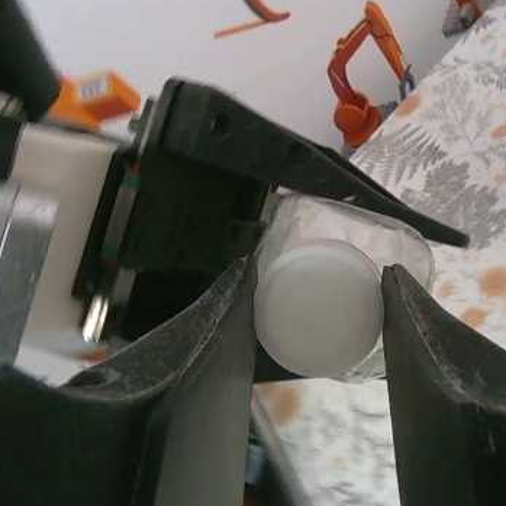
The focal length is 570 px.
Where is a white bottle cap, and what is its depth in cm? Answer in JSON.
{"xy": [318, 296], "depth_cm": 13.6}
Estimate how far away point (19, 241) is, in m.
0.122
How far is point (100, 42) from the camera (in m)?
0.660
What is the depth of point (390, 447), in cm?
46.3
